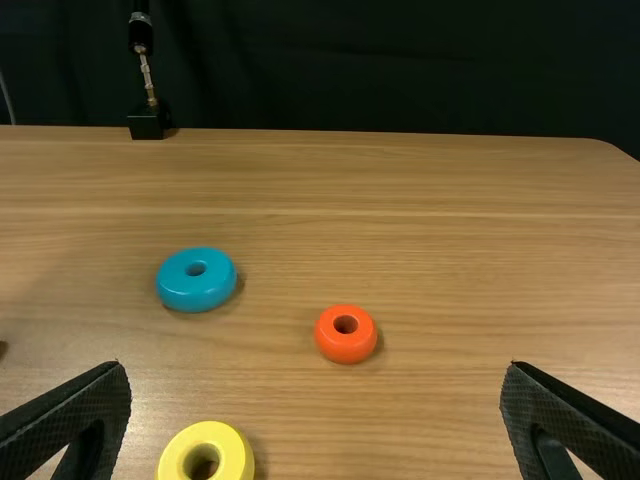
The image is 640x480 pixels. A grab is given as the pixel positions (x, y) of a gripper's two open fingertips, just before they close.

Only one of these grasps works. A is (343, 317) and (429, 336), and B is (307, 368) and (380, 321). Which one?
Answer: B

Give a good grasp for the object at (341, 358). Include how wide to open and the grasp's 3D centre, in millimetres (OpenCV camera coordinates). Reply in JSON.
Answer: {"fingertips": [[300, 335], [389, 347]], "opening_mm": 63, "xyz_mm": [22, 71, 275]}

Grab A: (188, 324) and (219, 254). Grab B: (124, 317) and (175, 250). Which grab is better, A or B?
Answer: A

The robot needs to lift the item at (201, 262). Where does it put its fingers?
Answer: [[144, 297], [248, 274]]

